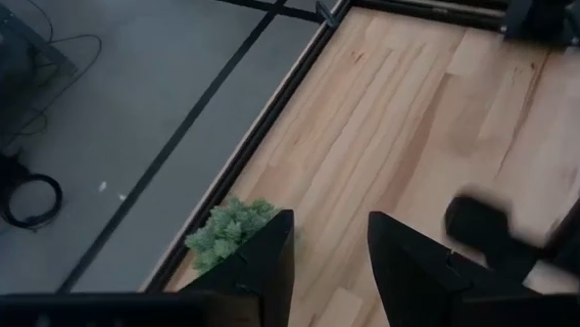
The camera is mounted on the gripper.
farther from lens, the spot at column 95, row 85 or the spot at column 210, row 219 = spot at column 95, row 85
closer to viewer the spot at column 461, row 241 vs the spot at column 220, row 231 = spot at column 461, row 241
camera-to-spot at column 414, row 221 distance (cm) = 49
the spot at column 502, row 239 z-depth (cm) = 22
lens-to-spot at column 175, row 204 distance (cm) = 168
